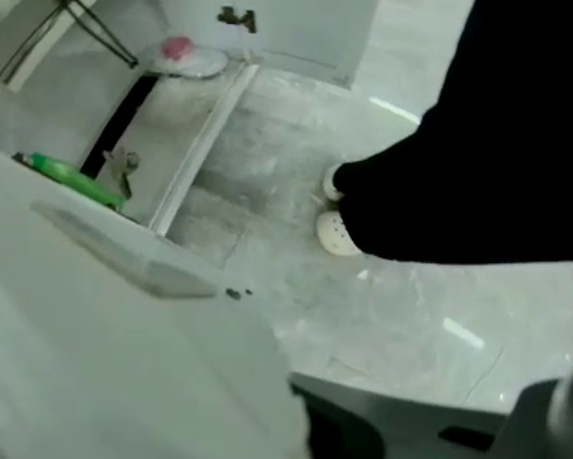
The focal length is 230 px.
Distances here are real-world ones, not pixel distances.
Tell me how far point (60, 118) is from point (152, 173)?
15.15 inches

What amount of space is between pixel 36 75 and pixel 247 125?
666mm

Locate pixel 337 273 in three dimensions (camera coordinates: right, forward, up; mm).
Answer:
(154, 684, -126)

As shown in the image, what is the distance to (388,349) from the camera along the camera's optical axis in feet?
2.113

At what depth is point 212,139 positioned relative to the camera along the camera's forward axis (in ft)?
1.787

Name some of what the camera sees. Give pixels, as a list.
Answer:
- green bottle (72,179)

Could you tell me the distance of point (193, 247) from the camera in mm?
654

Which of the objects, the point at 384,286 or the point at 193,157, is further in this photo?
the point at 384,286

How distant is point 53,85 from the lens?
0.366m

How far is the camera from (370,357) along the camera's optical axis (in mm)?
632

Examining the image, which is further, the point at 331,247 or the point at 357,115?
the point at 357,115

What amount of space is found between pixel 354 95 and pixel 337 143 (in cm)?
24.4

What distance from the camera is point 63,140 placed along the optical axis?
0.463 metres

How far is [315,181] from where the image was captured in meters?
0.743

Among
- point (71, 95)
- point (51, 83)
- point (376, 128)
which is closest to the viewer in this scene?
point (51, 83)

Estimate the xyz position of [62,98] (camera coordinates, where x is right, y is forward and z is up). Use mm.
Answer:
(-599, 409, 415)

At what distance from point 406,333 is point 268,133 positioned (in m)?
0.779

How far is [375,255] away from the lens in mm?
619
